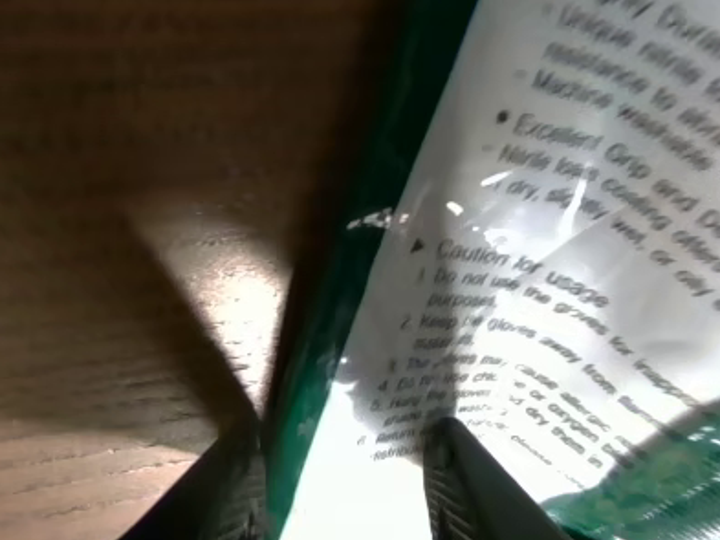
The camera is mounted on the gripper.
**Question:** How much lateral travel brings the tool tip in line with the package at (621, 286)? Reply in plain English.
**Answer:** The side offset from the fingertips to the package at (621, 286) works out to 3.9 cm to the right.

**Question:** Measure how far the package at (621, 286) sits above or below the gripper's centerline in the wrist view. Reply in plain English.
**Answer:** Relative to where the jaws point in the wrist view, the package at (621, 286) is 3.1 cm up.

